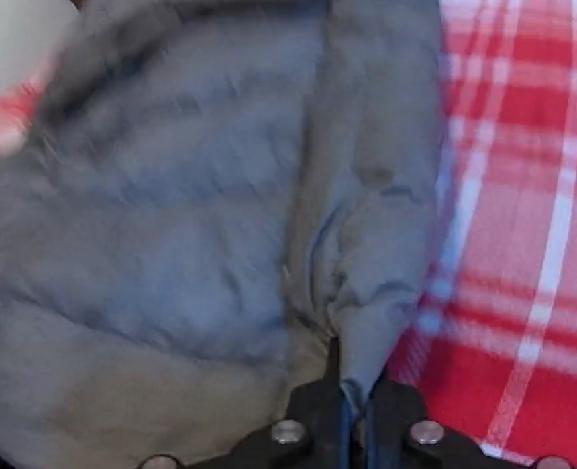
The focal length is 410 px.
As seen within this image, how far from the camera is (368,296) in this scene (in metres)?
0.11

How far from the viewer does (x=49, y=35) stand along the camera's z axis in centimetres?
174.7

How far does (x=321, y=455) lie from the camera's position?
77mm

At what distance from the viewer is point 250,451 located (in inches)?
3.01

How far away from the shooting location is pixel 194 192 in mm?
204
